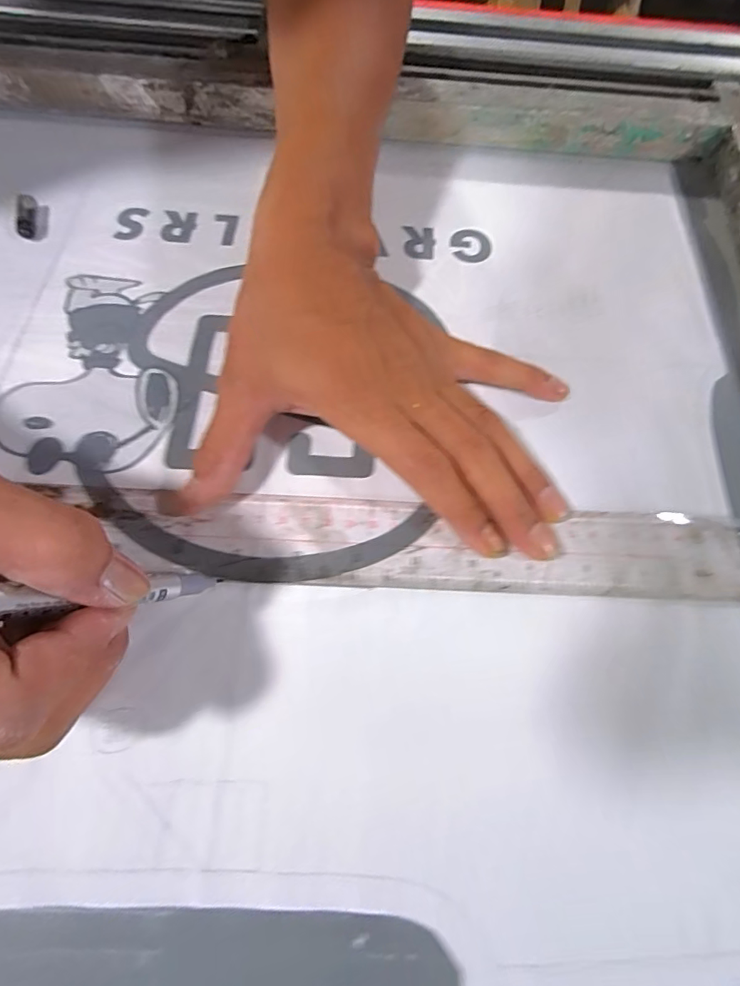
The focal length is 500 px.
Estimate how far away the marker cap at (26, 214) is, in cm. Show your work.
Opposite edges: (27, 194), (25, 239)
Physical size ≈ 2.6 cm
Apparent size = √((27 - 25)² + (239 - 194)²) = 45 px
Distance from the camera = focal length × physical size / apparent size = 500 × 2.6 / 45 = 28.9 cm
